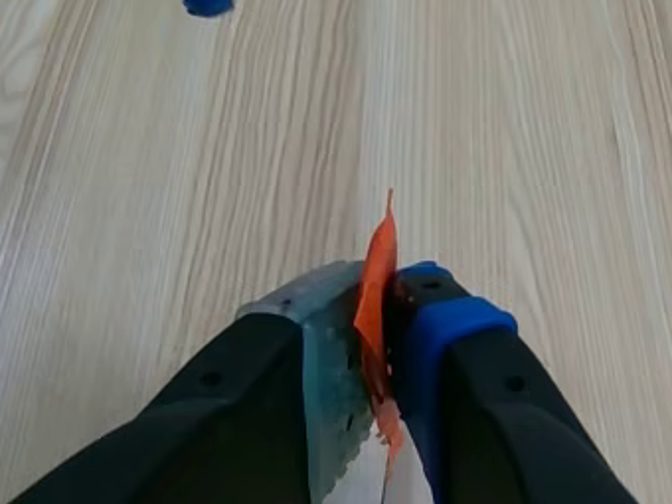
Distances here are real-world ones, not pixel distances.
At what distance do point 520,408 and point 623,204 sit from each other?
338 mm

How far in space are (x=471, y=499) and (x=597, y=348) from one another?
27.8cm

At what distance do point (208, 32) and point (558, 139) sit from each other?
0.201 m

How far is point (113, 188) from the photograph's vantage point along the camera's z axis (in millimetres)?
389

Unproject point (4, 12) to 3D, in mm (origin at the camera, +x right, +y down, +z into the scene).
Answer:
(-174, -127, 446)

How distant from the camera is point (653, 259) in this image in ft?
1.223

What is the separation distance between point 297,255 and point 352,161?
63 mm

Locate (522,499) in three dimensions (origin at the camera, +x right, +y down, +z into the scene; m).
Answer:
(0.017, 0.023, 0.068)

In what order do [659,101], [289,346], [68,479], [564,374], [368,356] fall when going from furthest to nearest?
[659,101]
[564,374]
[368,356]
[289,346]
[68,479]

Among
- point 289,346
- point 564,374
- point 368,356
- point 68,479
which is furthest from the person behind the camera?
point 564,374

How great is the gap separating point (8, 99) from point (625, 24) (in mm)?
348

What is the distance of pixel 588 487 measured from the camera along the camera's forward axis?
68 mm

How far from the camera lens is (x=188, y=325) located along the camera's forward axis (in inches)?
13.87

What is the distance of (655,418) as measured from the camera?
33.0 centimetres

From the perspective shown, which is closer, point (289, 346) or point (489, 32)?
point (289, 346)

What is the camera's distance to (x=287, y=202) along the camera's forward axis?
388 millimetres

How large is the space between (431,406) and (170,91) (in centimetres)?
34.8

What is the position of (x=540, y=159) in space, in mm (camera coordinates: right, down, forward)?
(109, -50, 405)

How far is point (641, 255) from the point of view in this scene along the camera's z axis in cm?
37.4

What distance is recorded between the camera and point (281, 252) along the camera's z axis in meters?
0.373

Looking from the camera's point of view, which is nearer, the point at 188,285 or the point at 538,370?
the point at 538,370

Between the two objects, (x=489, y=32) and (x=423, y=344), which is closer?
(x=423, y=344)

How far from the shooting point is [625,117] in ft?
1.383
